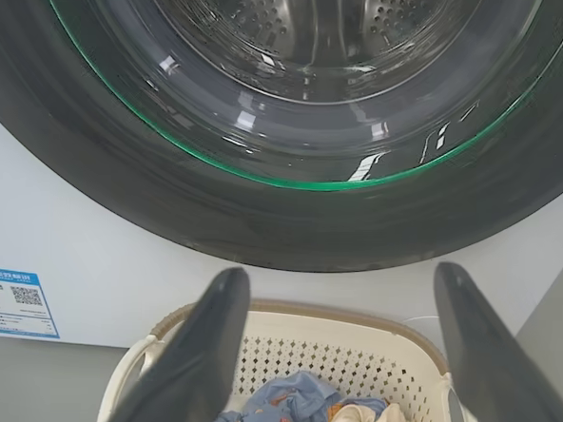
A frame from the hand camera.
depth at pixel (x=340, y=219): 15 in
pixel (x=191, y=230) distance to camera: 15 in
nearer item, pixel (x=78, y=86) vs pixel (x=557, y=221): pixel (x=78, y=86)
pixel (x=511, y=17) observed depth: 12 in
